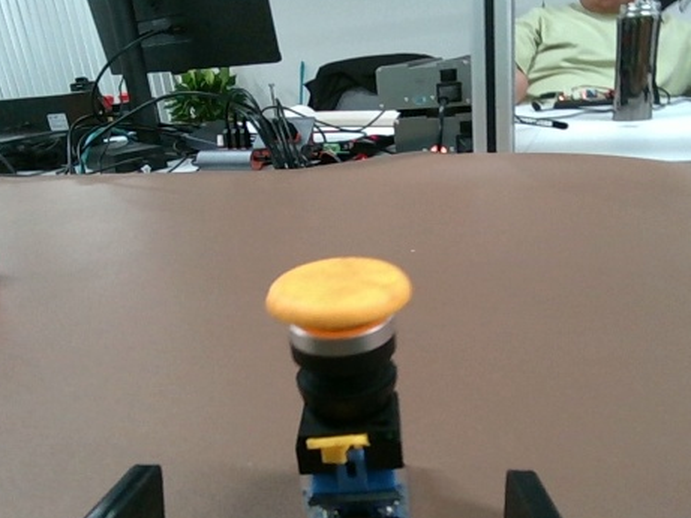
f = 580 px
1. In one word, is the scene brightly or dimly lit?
Brightly
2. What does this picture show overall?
A push button with a mushroom-style head stands on a brown surface between two dark gripper fingers, with a cluttered office desk and a person in the background.
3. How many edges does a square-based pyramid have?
A square-based pyramid has eight edges.
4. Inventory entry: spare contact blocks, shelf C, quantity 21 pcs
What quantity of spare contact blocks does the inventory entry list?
21 pcs
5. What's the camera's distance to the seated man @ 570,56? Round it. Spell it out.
Fifty-five inches.
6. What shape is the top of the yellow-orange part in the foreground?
Round and slightly domed
